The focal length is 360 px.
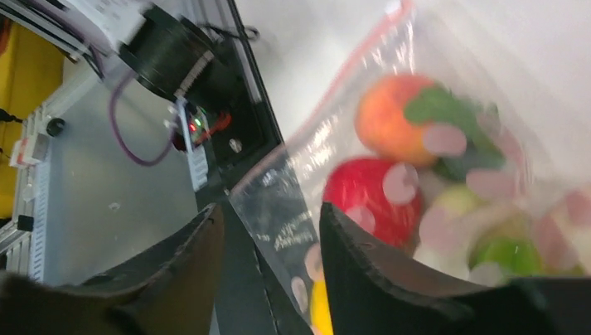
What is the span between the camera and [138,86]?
59.8 cm

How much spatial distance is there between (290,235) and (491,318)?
324mm

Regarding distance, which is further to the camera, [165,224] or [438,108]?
[165,224]

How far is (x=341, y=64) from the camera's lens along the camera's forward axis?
39.7cm

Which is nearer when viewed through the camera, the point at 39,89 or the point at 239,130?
the point at 239,130

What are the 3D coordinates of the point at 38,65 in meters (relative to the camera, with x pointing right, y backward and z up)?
(-1.885, -2.490, 0.751)

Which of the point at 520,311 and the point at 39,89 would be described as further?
the point at 39,89

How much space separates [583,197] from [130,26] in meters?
0.418

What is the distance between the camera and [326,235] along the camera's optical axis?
13.1 cm

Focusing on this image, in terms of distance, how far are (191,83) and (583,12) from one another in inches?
14.02

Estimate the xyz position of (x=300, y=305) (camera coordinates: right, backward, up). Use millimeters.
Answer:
(4, -331, -127)

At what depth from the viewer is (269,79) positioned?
1.452 feet

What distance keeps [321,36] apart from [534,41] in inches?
8.32

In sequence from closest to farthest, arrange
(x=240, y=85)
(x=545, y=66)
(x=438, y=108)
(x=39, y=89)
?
(x=438, y=108) → (x=545, y=66) → (x=240, y=85) → (x=39, y=89)

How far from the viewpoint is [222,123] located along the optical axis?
447 millimetres

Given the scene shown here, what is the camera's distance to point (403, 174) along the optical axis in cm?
25.4

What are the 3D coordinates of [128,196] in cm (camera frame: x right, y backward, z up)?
(-24.8, -51.3, -4.2)

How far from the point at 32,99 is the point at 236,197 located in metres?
2.620

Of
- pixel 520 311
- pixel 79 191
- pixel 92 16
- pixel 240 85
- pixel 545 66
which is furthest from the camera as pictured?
pixel 79 191

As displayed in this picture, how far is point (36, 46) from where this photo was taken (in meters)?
2.545

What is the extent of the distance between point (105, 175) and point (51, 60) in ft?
8.882

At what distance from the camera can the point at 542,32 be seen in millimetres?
308

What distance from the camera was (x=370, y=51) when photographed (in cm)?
38.4
